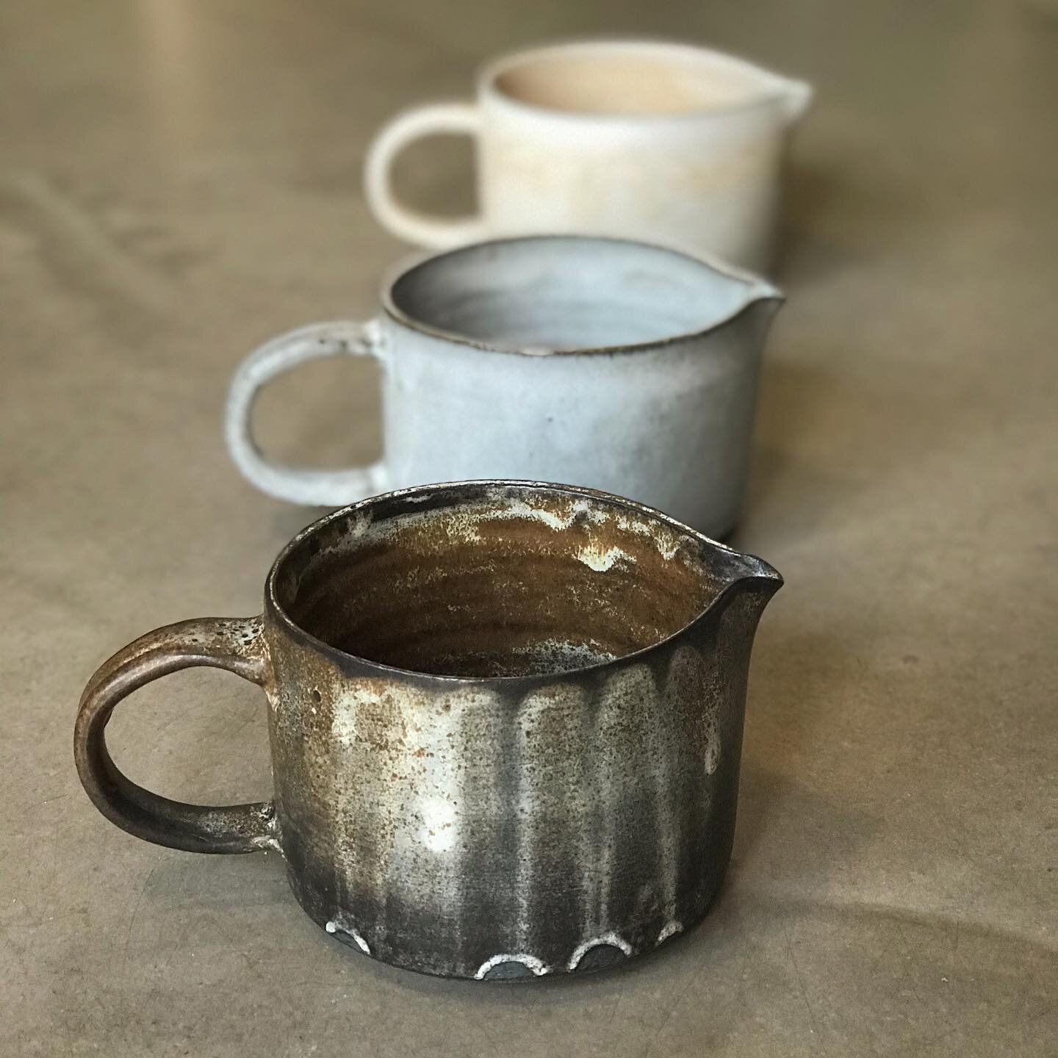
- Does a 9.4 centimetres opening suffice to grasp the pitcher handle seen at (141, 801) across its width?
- yep
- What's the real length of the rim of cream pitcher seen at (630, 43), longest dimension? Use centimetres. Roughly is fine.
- Around 11 centimetres long.
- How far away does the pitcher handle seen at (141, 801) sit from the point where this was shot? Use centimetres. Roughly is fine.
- I'd say 46 centimetres.
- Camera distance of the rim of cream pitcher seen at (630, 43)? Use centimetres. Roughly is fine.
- 87 centimetres from the camera.
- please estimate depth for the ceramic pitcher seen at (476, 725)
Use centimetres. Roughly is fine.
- I'd estimate 42 centimetres.
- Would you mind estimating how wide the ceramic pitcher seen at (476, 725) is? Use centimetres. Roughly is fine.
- Somewhere near 9 centimetres.
